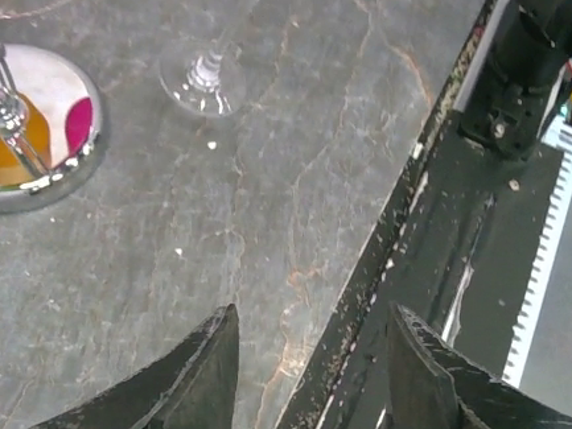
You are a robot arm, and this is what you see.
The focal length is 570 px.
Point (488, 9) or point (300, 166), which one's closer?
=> point (300, 166)
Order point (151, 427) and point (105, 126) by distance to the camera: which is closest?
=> point (151, 427)
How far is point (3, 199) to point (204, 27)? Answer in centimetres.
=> 23.5 cm
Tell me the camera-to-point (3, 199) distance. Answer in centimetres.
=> 42.6 cm
